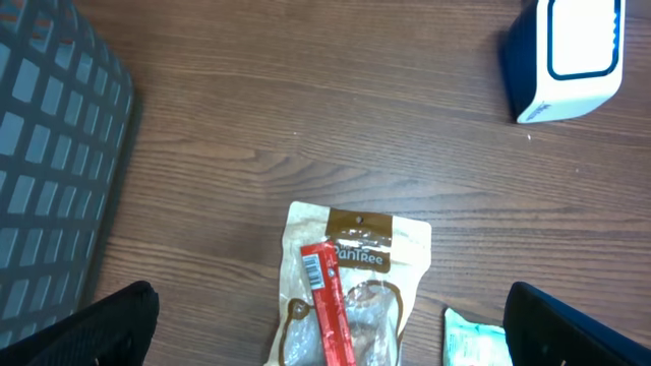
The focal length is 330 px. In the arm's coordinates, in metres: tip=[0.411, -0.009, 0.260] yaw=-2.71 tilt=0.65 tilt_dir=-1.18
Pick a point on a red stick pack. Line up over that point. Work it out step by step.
Red stick pack: at (319, 254)
Where the gripper would land: (318, 265)
Error right in the image ≈ 0.001 m
Error up in the image ≈ 0.010 m
Image right, in the arm's axes = (cos(yaw), sin(yaw)) = (cos(-2.71), sin(-2.71)) = (-0.908, -0.418)
Image up, in the arm's axes = (-sin(yaw), cos(yaw)) = (0.418, -0.908)
Move = error right × image right + error up × image up = 0.001 × (-0.908, -0.418) + 0.010 × (0.418, -0.908) = (0.003, -0.009) m
Goal = tip + move = (0.411, -0.009) + (0.003, -0.009) = (0.414, -0.018) m
Length of the move = √(0.003² + (-0.009)²) = 0.009 m
Lined up already (within 0.02 m)? 0.009 < 0.02, so yes
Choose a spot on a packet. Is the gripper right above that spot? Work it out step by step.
Packet: at (382, 242)
Where the gripper would land: (318, 265)
Error right in the image ≈ 0.066 m
Error up in the image ≈ 0.022 m
Image right, in the arm's axes = (cos(yaw), sin(yaw)) = (cos(-2.71), sin(-2.71)) = (-0.908, -0.418)
Image up, in the arm's axes = (-sin(yaw), cos(yaw)) = (0.418, -0.908)
Move = error right × image right + error up × image up = 0.066 × (-0.908, -0.418) + 0.022 × (0.418, -0.908) = (-0.051, -0.048) m
Goal = tip + move = (0.411, -0.009) + (-0.051, -0.048) = (0.360, -0.057) m
Length of the move = √((-0.051)² + (-0.048)²) = 0.070 m
Lined up (within 0.02 m)? 0.070 ≥ 0.02, so no
